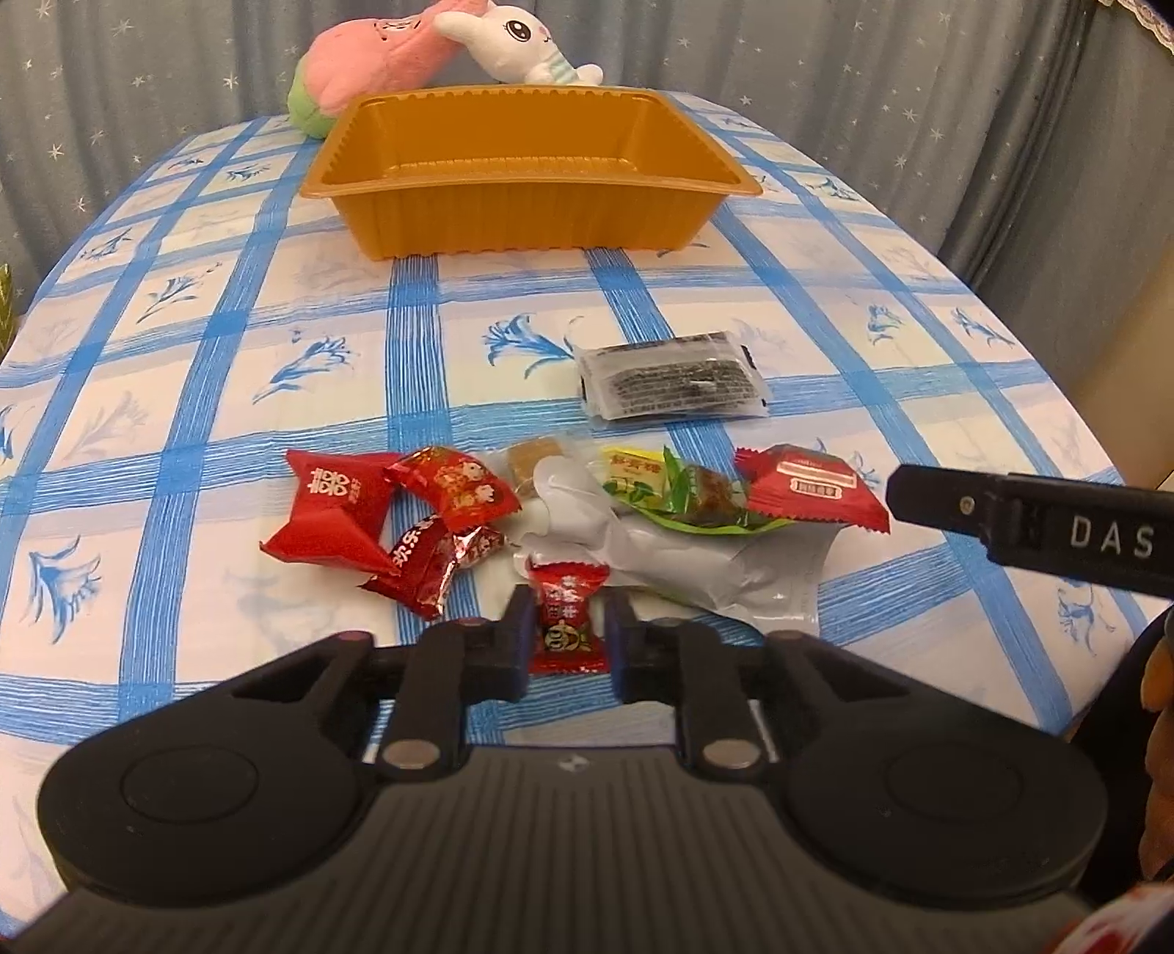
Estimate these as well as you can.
Sorting items by how far they are from the camera, farthest first, does the small red candy located at (454, 481) come after the white rabbit plush?

yes

Towing the white rabbit plush and the small red candy located at (454, 481) away from the lens together, is the white rabbit plush the trailing one?

no

With y measured upward from the image's bottom edge, which of the white rabbit plush or the small red candy located at (454, 481) comes first when sorting by y descending?

the white rabbit plush

